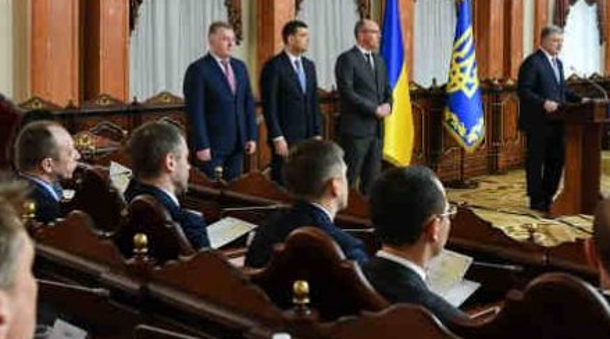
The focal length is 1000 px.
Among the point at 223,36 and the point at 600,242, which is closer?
the point at 600,242

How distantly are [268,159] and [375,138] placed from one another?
5.29 feet

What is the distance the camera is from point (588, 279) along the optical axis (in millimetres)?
2751

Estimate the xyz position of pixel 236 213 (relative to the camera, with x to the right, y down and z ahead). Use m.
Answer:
(-0.28, 0.18, 4.15)

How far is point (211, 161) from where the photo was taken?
617cm

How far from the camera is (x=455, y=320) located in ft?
6.26

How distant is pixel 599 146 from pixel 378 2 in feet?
14.3

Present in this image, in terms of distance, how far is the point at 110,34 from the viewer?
26.8ft

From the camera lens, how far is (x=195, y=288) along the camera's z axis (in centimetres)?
226

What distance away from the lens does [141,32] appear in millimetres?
9098

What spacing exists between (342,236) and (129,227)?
61 centimetres

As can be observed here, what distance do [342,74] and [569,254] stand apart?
4.32 m

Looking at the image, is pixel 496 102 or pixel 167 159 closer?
pixel 167 159

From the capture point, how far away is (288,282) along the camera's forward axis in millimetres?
2161

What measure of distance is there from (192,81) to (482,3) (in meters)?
7.09

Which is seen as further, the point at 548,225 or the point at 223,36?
the point at 548,225

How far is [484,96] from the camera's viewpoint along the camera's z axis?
1034 centimetres

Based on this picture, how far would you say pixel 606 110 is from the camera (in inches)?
289

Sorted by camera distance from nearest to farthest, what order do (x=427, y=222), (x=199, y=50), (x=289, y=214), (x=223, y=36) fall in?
(x=427, y=222) → (x=289, y=214) → (x=223, y=36) → (x=199, y=50)

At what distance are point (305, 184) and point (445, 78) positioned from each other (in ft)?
32.9

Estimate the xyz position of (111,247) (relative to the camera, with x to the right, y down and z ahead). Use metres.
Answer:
(-0.51, 0.21, 2.62)

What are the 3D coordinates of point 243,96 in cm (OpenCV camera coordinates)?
(-38, -45, 627)

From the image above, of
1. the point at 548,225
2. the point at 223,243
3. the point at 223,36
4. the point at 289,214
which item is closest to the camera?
the point at 289,214
